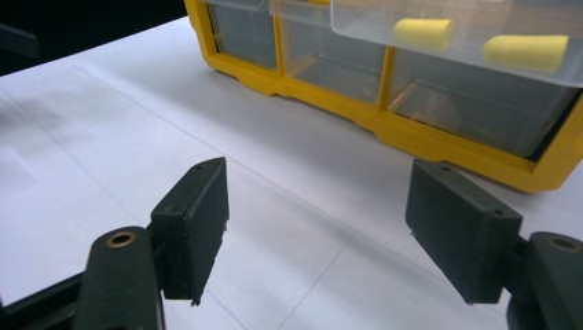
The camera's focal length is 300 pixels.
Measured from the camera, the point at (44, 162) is 29 centimetres away.
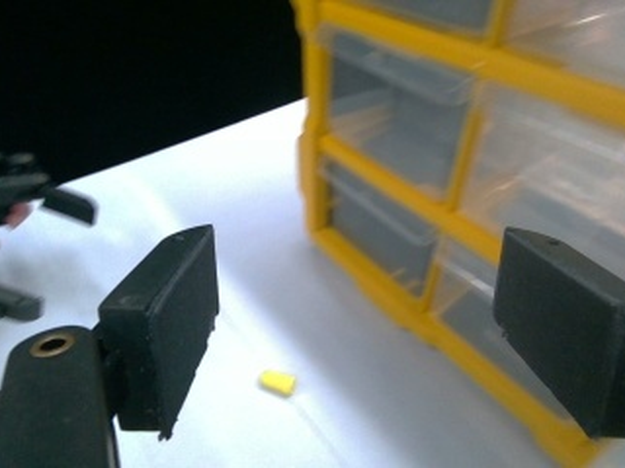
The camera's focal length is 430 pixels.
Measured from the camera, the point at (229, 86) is 112 centimetres away.
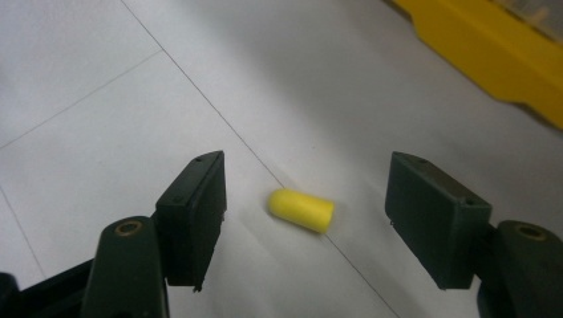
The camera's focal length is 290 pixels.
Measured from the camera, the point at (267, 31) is 15 centimetres away.
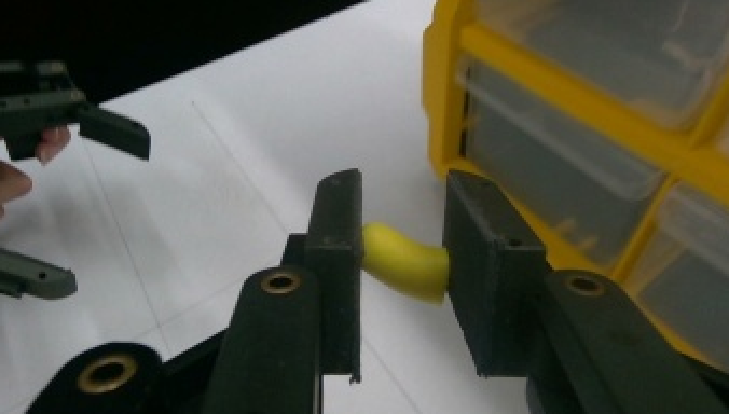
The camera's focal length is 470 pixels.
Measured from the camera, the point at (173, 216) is 33 centimetres away.
